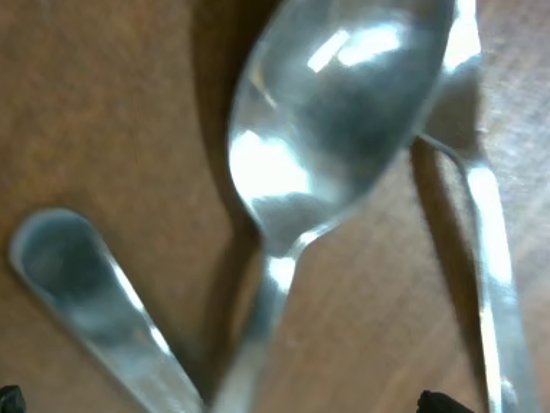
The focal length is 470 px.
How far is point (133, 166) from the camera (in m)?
0.106
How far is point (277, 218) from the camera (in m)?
0.112
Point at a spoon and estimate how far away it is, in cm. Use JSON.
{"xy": [62, 262], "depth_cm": 10.7}
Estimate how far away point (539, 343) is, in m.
0.146
